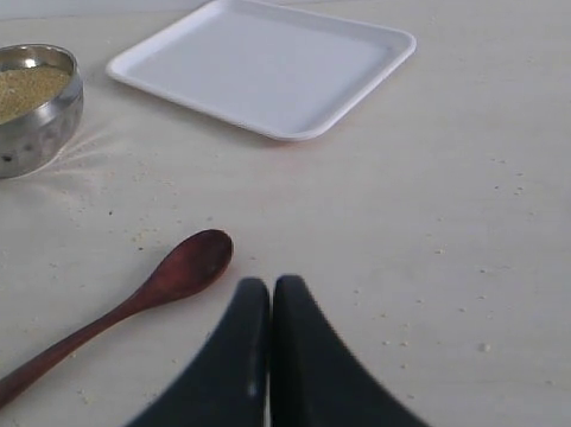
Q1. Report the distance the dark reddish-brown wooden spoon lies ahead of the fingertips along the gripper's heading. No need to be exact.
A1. Looking down the gripper's axis, the fingertips are behind the dark reddish-brown wooden spoon by 22 cm.

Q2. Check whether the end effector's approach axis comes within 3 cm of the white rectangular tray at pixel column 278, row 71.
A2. no

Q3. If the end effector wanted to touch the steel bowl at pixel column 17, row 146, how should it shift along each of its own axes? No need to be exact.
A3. In the end effector's own frame, reaching the steel bowl at pixel column 17, row 146 takes a move of 18 cm left, 7 cm down and 31 cm forward.

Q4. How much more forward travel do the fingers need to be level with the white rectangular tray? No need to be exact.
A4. In the gripper's forward direction, the gap from the tips to the white rectangular tray measures 44 cm.

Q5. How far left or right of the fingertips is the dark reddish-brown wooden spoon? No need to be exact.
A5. Laterally, the dark reddish-brown wooden spoon lies away from the gripper tips by 4 cm left.

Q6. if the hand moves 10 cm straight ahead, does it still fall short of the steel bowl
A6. yes

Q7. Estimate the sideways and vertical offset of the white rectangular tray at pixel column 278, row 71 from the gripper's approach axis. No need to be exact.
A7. The sideways and vertical offset from the gripper's axis to the white rectangular tray at pixel column 278, row 71 is 1 cm right and 4 cm down.

